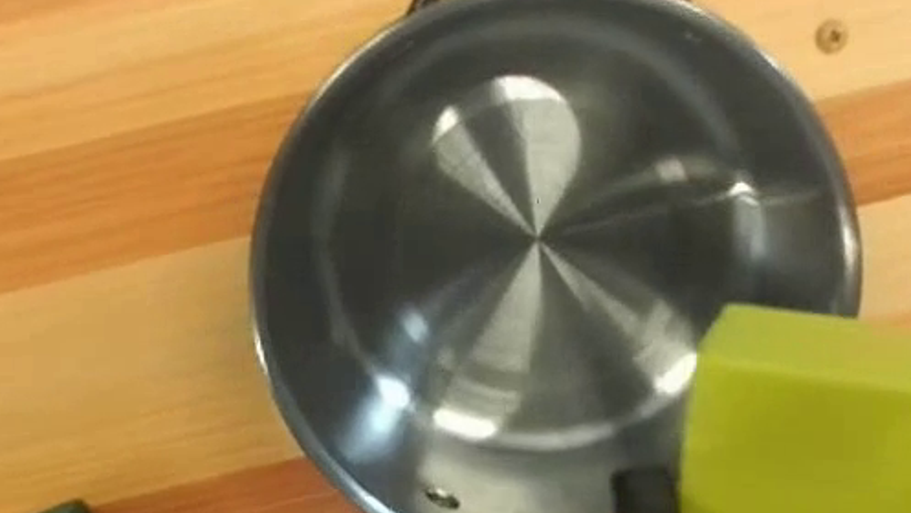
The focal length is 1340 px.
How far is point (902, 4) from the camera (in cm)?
32.9
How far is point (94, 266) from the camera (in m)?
0.325
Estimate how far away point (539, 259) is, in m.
0.328
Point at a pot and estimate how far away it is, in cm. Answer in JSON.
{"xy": [536, 250], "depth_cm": 32.7}
